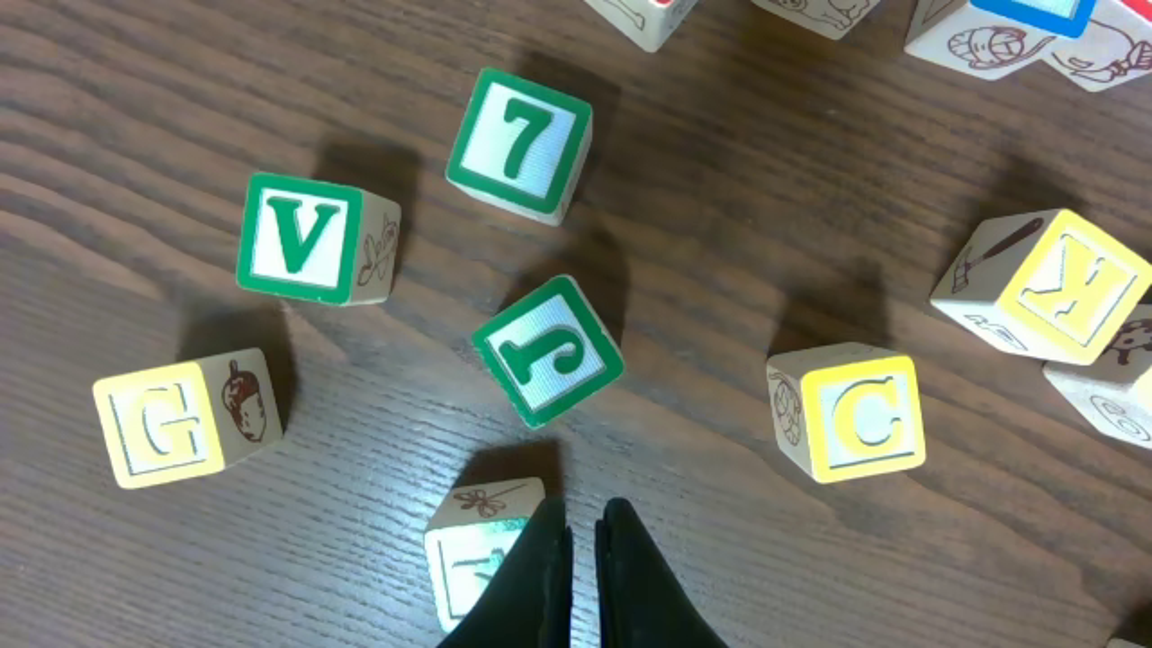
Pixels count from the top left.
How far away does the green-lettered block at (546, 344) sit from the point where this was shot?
14.9 cm.
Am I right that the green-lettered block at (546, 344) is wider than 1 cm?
Yes.
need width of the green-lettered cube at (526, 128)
3.1 cm.
